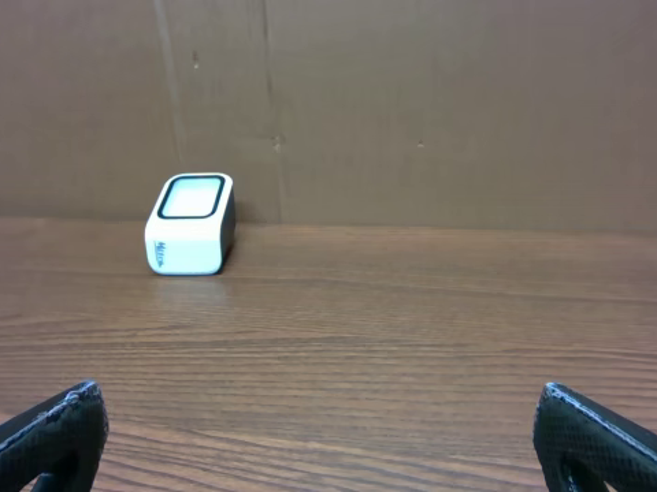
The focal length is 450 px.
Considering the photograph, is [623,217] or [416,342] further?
[623,217]

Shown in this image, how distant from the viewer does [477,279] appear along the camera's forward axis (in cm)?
49.2

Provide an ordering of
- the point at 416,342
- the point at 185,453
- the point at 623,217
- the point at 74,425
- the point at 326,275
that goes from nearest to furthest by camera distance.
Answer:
1. the point at 74,425
2. the point at 185,453
3. the point at 416,342
4. the point at 326,275
5. the point at 623,217

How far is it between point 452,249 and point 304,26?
0.330 metres

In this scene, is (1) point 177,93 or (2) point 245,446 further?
(1) point 177,93

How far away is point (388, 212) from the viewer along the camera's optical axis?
62.9 centimetres

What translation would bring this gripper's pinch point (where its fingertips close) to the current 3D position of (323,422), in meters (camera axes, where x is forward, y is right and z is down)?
(0.225, -0.001, 0.093)

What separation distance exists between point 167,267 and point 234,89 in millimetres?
252

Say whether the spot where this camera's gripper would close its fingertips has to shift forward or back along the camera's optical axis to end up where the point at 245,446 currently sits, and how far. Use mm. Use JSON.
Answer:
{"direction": "forward", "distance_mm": 209}

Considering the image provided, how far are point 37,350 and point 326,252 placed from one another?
0.324 metres

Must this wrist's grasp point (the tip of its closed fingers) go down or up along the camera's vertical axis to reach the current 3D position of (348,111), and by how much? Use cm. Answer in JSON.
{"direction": "up", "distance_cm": 21.0}

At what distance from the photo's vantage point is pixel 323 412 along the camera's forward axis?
329mm

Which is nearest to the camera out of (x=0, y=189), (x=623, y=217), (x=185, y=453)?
(x=185, y=453)

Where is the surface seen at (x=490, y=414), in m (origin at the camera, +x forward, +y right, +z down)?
(0.322, 0.117, 0.122)

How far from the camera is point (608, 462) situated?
7.2 centimetres

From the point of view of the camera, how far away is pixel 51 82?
2.045 feet

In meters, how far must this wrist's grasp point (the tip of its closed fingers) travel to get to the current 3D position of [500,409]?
0.279

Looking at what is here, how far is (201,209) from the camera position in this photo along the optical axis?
0.521 metres

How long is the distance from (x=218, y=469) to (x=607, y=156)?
0.558m

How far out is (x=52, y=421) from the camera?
0.077m

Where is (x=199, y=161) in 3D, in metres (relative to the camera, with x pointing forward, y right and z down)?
(0.638, -0.188, -0.122)

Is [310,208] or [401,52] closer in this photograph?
[401,52]

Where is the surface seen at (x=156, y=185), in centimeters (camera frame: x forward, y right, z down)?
(66.5, -26.0, -9.2)

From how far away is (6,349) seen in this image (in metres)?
0.406

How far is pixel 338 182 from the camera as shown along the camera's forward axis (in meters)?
0.620

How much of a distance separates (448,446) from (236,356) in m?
0.189

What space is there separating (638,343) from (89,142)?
72.2 cm
